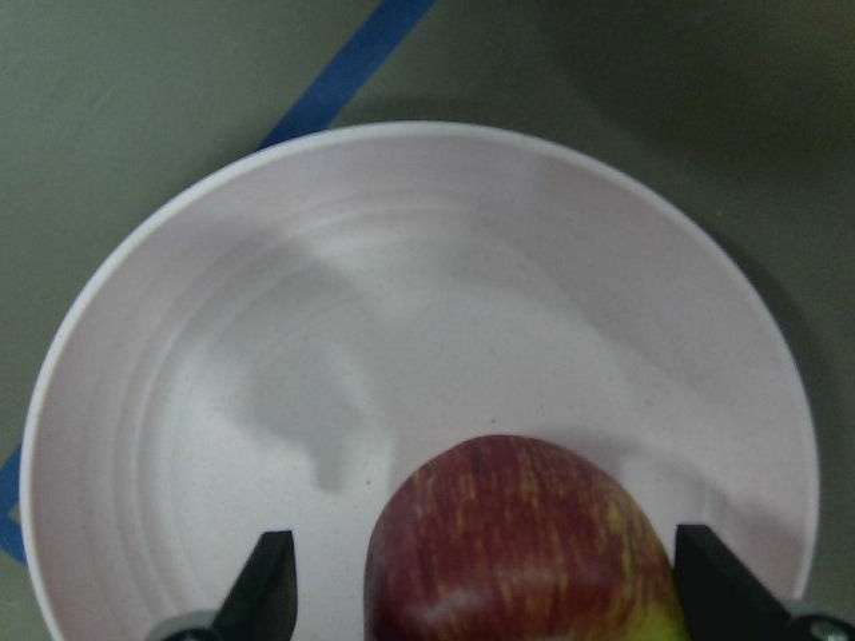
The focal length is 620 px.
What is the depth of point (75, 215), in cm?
16.5
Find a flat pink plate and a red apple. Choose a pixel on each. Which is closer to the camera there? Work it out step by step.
Flat pink plate: pixel (401, 293), depth ≈ 16.7 cm
Red apple: pixel (521, 548), depth ≈ 12.3 cm
Comparison: 12.3 < 16.7
Closer: red apple
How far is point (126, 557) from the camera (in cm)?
17.0
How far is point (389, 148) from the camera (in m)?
0.140
